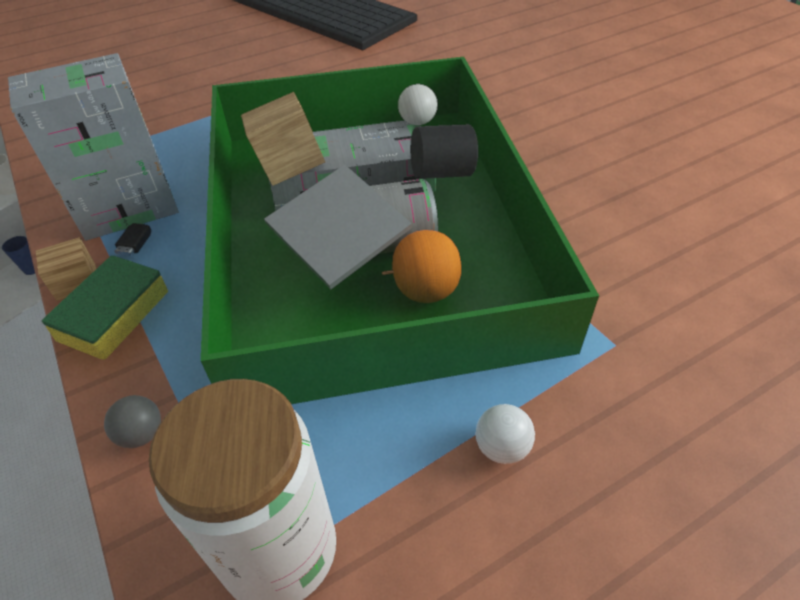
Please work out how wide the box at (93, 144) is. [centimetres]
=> 10.0 centimetres
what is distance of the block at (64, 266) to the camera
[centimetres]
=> 54.5 centimetres
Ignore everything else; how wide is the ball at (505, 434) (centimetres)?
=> 4.1 centimetres
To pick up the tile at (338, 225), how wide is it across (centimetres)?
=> 9.3 centimetres
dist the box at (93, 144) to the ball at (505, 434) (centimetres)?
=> 45.8 centimetres
